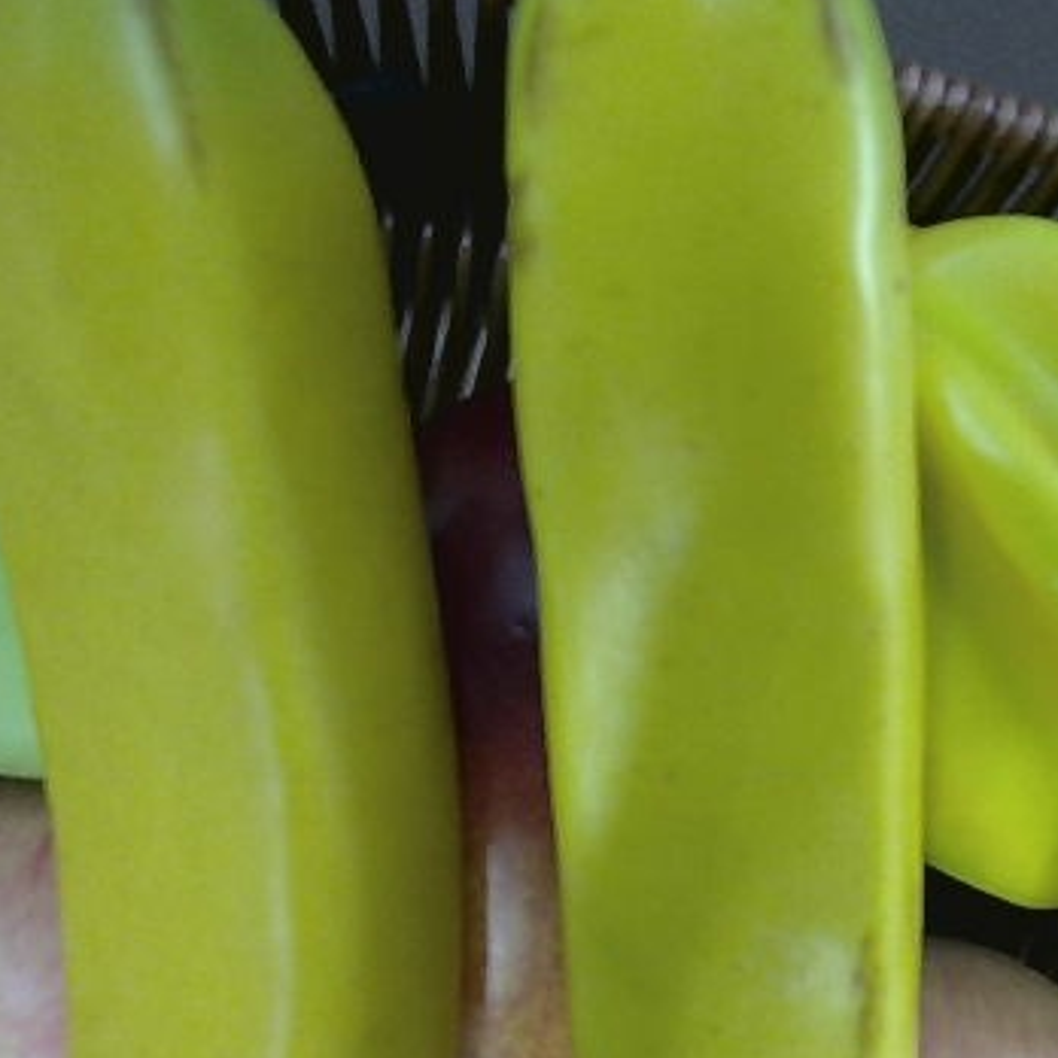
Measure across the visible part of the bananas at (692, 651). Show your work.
Real size ≈ 3.5 cm
Opposite edges: (543, 658), (923, 642)
Size in pixels = √((923 − 543)² + (658 − 642)²) = 380 px
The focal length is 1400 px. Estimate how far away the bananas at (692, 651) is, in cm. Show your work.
Distance from the camera = focal length × real size / size in pixels = 1400 × 3.5 / 380 = 12.9 cm
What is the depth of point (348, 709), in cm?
13.4
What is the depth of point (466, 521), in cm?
16.7
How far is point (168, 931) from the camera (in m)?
0.14
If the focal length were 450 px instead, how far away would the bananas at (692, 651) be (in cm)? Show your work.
Distance from the camera = focal length × real size / size in pixels = 450 × 3.5 / 380 = 4.1 cm
